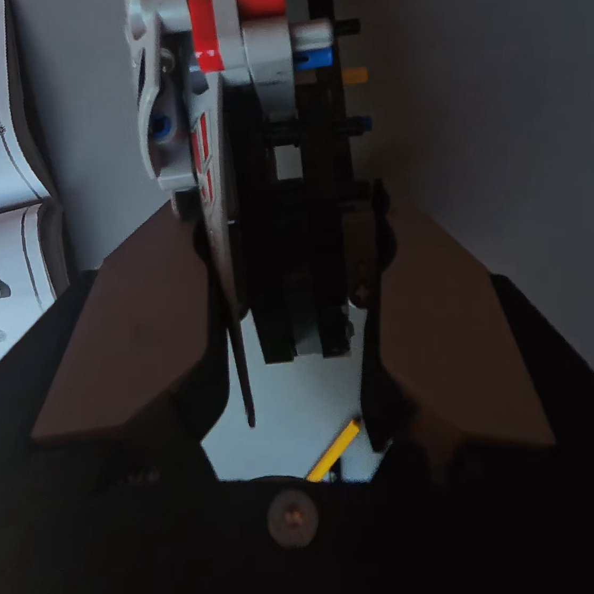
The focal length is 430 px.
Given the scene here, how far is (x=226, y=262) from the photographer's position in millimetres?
91

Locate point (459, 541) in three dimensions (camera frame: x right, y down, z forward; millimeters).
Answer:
(18, 26, 54)

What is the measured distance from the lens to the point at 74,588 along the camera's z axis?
2.01 inches

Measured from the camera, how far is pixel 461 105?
147 mm

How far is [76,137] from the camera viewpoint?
0.171 m

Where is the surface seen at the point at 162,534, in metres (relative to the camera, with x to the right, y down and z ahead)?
(-0.015, 0.026, 0.054)

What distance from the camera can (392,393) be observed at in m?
0.073

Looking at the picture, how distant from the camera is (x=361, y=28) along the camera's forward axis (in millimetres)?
144

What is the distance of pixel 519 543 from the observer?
0.054m

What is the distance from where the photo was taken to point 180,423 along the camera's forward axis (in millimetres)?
74

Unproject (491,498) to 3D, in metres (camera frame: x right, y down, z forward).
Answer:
(0.025, 0.025, 0.061)

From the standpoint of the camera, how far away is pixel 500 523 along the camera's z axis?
5.5 cm
